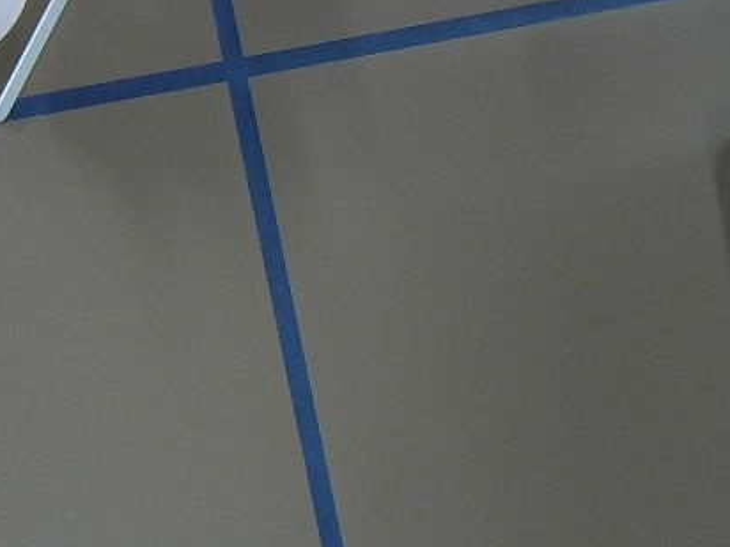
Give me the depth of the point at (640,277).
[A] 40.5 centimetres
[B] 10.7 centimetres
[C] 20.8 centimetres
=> A
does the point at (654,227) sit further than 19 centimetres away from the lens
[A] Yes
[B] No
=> A
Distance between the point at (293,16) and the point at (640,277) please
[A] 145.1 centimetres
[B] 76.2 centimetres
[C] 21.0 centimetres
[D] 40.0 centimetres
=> C
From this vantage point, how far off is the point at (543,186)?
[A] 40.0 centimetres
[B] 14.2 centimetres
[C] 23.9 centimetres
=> A
